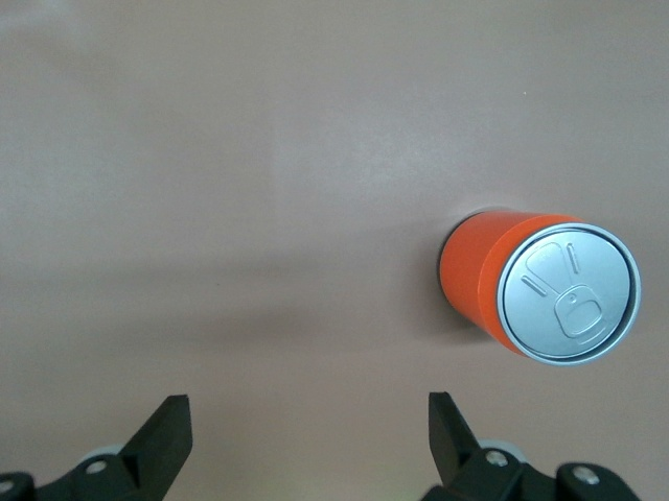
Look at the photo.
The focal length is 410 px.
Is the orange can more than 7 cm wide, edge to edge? Yes.
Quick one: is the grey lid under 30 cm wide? Yes.
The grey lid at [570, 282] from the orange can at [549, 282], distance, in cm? 2.4 cm.
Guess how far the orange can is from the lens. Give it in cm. 45.8 cm.
